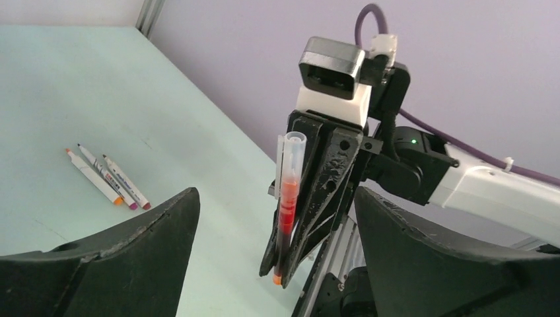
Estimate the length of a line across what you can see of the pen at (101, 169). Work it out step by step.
Real span ≈ 13.5 cm
Edge pixels: (78, 143), (136, 208)
Apparent span = √((136 - 78)² + (208 - 143)²) = 87 px
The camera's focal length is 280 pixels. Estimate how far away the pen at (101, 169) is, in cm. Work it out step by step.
Depth = focal length · real span / apparent span = 280 · 13.5 / 87 = 43.4 cm
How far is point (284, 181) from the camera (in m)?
0.162
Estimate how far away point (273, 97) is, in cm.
70.7
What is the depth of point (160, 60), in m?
0.693
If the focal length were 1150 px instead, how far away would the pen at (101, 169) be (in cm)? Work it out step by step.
Depth = focal length · real span / apparent span = 1150 · 13.5 / 87 = 178.4 cm
